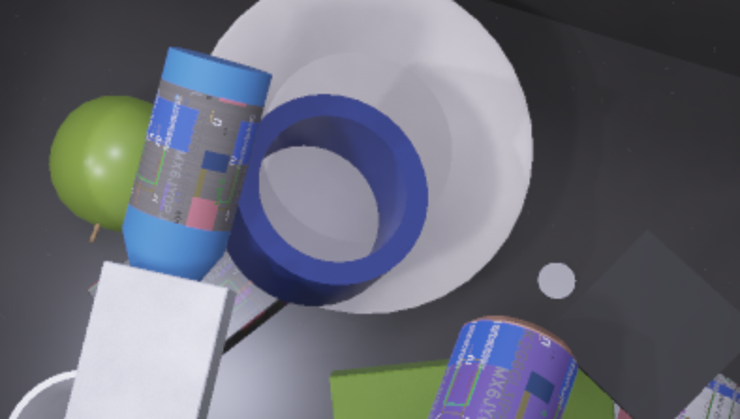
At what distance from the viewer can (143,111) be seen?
2.531 feet

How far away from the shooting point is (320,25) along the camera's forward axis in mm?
803

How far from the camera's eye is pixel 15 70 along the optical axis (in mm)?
846

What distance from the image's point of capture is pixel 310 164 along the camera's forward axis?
0.80 m

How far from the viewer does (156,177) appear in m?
0.69

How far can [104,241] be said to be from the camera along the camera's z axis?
0.82m

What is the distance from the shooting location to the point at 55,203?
2.711 ft

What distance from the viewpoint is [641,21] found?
826 mm

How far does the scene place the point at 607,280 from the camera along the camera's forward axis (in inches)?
26.43
